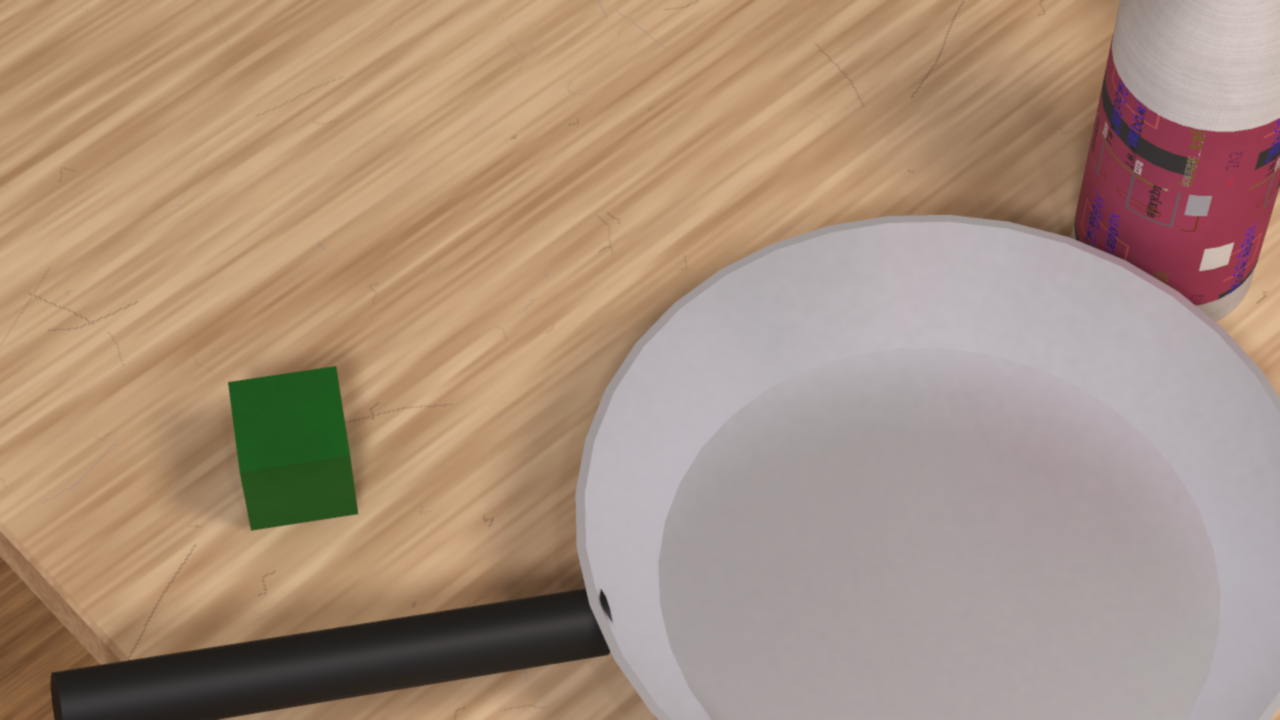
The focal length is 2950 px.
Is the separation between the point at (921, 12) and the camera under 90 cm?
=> No.
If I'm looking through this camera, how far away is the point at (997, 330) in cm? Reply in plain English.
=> From the lens, the point at (997, 330) is about 102 cm away.
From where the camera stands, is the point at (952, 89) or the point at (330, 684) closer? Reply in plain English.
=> Between the point at (952, 89) and the point at (330, 684), the one more in the foreground is the point at (330, 684).
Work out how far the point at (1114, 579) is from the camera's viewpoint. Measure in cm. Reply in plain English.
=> Relative to the camera, the point at (1114, 579) sits at a depth of 98 cm.
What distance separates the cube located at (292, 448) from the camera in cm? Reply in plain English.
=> The distance between the camera and the cube located at (292, 448) comes out to 96 cm.
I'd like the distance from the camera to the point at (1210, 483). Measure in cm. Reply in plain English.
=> The point at (1210, 483) sits 99 cm from the camera.
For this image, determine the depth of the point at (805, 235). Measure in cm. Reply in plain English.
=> Looking through the camera, the point at (805, 235) is about 100 cm away.
